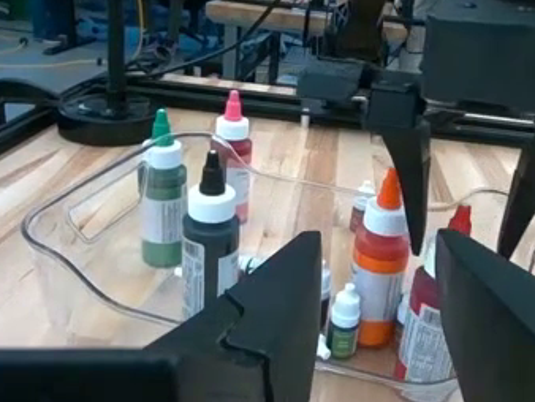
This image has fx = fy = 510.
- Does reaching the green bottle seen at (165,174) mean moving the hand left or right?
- Left.
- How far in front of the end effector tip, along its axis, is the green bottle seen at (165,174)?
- 24.4 cm.
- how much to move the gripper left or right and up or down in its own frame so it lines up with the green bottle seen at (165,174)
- Left by 13.3 cm and down by 7.4 cm.
